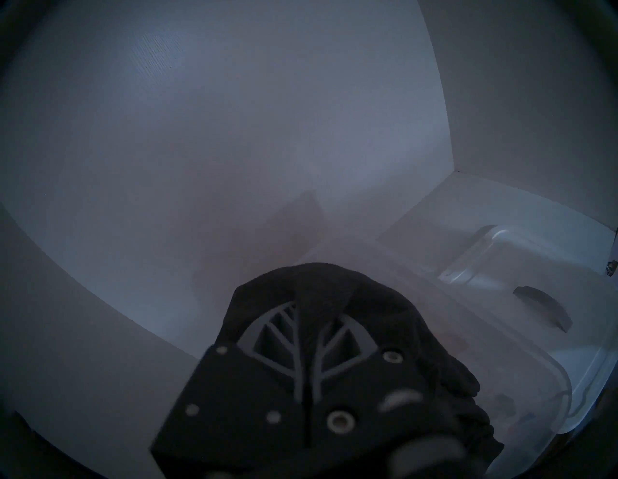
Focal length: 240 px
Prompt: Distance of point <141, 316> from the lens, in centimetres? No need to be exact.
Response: It's roughly 46 cm from the lens.

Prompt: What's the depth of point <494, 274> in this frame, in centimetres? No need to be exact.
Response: That's 45 cm.

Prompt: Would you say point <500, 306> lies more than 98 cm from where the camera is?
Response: nope

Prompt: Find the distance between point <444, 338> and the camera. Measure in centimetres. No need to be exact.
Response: Looks like 42 cm.

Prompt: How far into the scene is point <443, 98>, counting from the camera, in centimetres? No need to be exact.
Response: Estimated at 59 cm.

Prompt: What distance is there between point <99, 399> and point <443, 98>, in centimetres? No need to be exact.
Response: Best guess: 98 cm.

